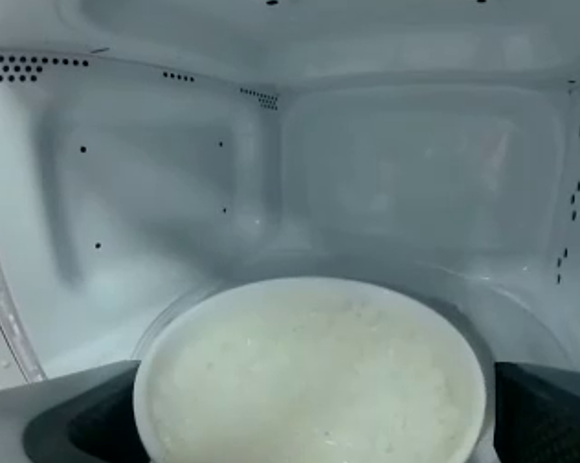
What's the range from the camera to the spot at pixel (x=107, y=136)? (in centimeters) 16.7 centimeters.
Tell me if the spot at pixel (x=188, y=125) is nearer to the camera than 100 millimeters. Nope.
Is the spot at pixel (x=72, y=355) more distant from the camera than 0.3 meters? Nope.
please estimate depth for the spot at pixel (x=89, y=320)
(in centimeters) 16.8 centimeters.
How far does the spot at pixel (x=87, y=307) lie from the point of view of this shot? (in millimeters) 167 millimeters.
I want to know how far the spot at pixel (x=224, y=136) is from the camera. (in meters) 0.264 meters.
